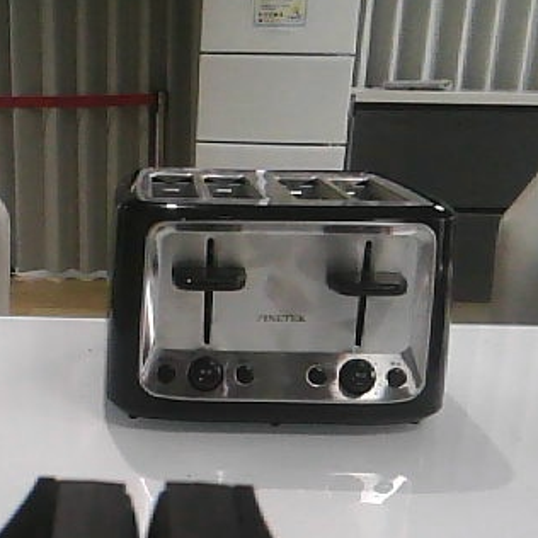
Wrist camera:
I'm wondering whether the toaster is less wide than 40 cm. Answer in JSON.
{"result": true}

